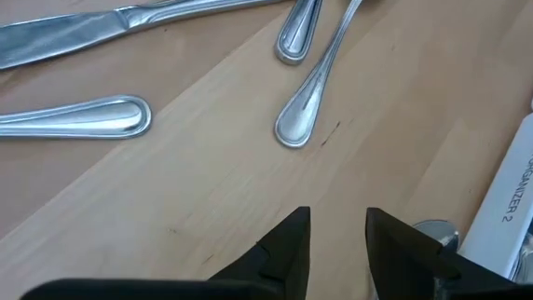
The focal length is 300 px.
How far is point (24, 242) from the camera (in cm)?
12.3
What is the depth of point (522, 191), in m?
0.178
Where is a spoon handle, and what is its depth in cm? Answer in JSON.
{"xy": [294, 123], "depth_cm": 17.7}
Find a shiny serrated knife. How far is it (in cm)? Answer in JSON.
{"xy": [40, 39], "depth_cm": 13.9}
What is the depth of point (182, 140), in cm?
15.3
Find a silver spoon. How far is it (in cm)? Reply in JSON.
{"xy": [294, 39], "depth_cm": 18.8}
